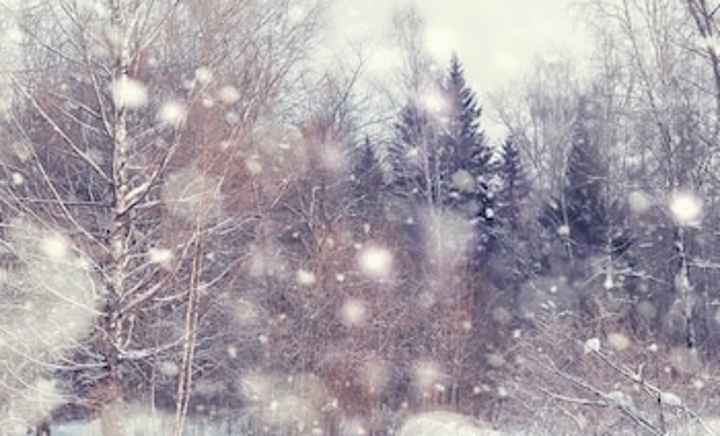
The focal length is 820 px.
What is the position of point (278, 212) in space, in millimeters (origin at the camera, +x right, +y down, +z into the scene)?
(-1567, -110, 16543)

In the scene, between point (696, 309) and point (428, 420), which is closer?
point (428, 420)

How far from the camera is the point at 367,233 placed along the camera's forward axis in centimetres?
1763

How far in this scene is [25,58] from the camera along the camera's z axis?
10808mm

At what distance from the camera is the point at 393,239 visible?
18055 mm

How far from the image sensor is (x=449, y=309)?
57.0ft

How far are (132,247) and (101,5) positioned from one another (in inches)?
108

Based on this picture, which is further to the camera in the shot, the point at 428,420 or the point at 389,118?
the point at 389,118

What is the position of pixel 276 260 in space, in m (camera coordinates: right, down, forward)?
(-1.52, 0.78, 15.68)

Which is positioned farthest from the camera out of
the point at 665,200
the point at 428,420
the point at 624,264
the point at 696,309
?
the point at 696,309

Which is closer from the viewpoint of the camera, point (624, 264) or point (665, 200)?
point (665, 200)

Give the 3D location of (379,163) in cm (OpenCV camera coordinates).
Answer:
(68, -180, 2705)

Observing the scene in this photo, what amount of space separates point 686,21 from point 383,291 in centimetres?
799

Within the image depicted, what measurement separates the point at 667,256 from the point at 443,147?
8989 mm

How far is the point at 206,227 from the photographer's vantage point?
10061 mm

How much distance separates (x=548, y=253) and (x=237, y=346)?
43.2ft

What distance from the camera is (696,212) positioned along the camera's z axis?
17079 millimetres

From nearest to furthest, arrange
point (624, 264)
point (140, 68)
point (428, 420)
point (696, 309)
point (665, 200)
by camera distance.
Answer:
point (140, 68), point (428, 420), point (665, 200), point (624, 264), point (696, 309)

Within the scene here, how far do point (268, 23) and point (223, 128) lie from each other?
5.00 feet

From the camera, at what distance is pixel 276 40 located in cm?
1134

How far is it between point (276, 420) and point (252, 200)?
3967mm

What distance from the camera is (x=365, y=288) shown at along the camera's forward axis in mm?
16105

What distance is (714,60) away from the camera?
12508mm
